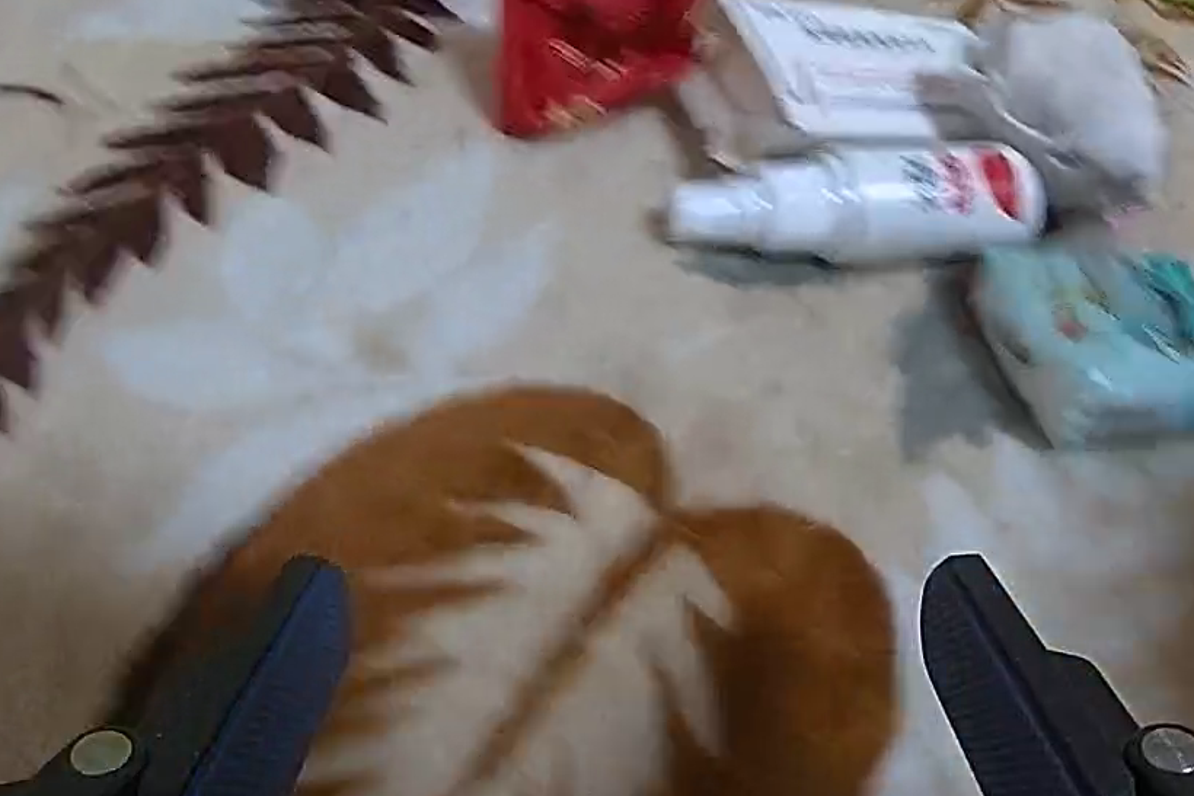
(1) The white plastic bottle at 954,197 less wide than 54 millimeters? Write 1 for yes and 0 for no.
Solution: 1
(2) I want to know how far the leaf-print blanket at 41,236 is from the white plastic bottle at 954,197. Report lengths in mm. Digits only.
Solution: 217
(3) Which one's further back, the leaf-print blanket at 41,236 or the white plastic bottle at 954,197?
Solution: white plastic bottle
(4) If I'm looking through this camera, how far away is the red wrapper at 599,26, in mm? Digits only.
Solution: 241
